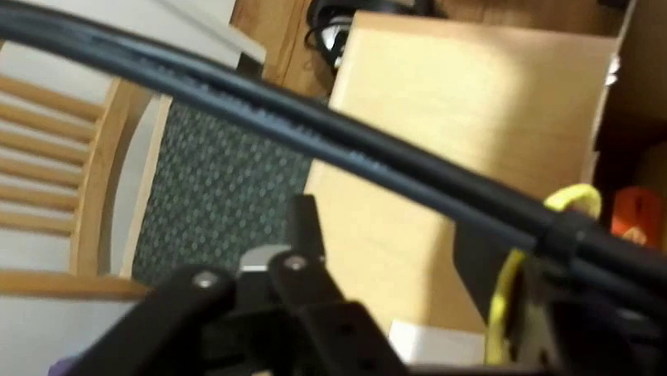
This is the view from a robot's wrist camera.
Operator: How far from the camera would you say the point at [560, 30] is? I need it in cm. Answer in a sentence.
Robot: From where the picture was taken, the point at [560, 30] is about 139.5 cm away.
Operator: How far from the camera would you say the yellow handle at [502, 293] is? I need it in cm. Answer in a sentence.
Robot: From where the picture was taken, the yellow handle at [502, 293] is about 13.9 cm away.
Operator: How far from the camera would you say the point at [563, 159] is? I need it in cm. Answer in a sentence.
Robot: From where the picture was taken, the point at [563, 159] is about 61.5 cm away.
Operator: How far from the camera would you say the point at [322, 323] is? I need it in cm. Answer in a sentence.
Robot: From where the picture was taken, the point at [322, 323] is about 10.0 cm away.
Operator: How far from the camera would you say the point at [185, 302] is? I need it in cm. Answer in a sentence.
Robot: From where the picture was taken, the point at [185, 302] is about 11.0 cm away.
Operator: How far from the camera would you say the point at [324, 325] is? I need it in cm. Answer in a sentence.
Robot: From where the picture was taken, the point at [324, 325] is about 9.9 cm away.
